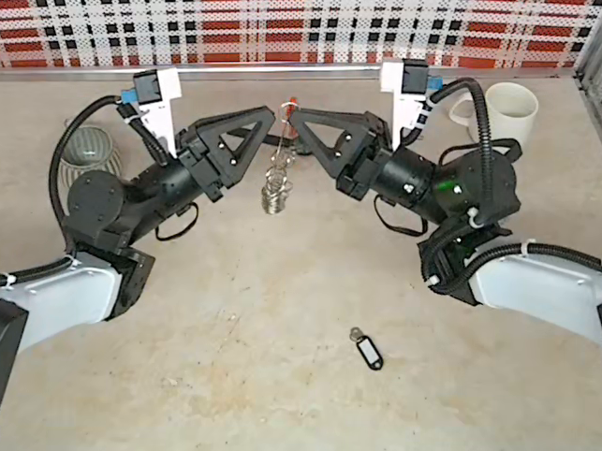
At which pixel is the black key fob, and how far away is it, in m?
(363, 343), 0.909 m
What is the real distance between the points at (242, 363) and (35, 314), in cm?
42.4
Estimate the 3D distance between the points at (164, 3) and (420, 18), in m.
0.458
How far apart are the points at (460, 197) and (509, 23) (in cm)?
68.5
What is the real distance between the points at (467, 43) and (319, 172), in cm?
67.3
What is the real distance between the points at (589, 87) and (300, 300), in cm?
72.3
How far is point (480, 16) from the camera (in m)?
1.218
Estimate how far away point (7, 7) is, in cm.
118.2
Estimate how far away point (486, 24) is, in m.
1.226
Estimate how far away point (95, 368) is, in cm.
89.4
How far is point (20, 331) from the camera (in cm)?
50.5
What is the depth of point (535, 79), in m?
1.265
